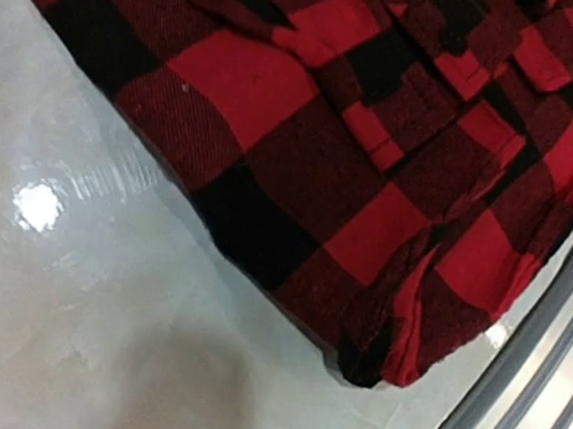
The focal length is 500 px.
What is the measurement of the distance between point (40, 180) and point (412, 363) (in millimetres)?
121

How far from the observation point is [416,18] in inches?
6.71

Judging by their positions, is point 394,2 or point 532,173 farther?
point 532,173

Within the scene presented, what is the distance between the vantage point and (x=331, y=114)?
162 millimetres

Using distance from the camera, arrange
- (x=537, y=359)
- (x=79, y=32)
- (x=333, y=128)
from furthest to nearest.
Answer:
(x=537, y=359), (x=333, y=128), (x=79, y=32)

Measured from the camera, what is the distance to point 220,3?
0.495 feet

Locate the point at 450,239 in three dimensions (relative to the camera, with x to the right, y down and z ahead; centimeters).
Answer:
(5.9, 0.9, 17.3)

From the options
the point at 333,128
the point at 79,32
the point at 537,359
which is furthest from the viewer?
the point at 537,359

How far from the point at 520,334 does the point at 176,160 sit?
15.1cm

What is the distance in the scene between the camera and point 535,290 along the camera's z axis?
0.192m

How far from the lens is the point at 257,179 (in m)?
0.146

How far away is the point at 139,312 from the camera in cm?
13.7

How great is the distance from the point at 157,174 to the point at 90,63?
41mm

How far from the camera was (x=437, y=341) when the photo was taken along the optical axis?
0.483ft

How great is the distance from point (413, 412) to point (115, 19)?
0.165 m

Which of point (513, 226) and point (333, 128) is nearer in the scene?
point (333, 128)

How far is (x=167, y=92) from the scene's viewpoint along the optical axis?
140 mm

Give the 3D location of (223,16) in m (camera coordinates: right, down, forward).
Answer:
(-0.020, -0.063, 0.151)

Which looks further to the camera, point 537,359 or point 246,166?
point 537,359

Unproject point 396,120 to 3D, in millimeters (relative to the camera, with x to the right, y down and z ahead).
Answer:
(37, -32, 165)

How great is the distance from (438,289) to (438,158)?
0.046 m

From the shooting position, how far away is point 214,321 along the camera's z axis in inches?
5.69

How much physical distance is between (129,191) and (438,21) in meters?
0.127
